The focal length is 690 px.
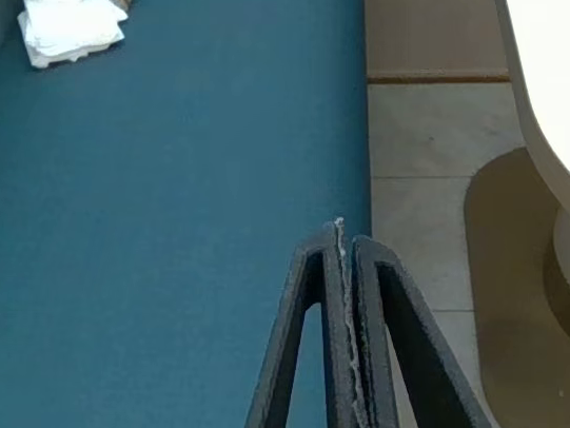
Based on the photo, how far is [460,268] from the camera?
1.312 m

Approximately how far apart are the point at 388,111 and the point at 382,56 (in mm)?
125

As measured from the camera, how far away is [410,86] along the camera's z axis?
1.709 m

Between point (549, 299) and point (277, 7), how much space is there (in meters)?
0.659

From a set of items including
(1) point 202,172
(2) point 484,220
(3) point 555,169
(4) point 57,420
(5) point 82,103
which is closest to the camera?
(3) point 555,169

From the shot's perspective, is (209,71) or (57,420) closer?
(57,420)

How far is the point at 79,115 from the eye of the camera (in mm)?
863

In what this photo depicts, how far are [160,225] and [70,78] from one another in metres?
0.311

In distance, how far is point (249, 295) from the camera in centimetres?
64.9

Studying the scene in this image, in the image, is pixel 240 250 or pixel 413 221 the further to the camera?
pixel 413 221

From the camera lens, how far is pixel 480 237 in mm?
1298

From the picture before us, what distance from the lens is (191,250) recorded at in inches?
27.28

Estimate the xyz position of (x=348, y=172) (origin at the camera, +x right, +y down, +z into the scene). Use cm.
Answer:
(6.9, -4.3, 75.9)

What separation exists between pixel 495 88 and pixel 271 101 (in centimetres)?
97.5

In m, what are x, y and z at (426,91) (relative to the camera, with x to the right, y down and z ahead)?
(0.340, -0.290, 1.697)

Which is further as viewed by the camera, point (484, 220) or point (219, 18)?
point (484, 220)

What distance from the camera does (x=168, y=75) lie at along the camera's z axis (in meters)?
0.909

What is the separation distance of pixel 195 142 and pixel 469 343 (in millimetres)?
651

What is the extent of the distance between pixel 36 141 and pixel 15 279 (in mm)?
216

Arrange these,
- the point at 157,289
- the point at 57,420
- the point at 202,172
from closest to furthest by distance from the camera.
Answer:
the point at 57,420 → the point at 157,289 → the point at 202,172

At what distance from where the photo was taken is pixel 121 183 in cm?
77.0

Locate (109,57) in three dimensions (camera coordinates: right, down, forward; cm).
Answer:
(-23.5, -20.7, 94.7)

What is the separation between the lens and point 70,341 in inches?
24.75
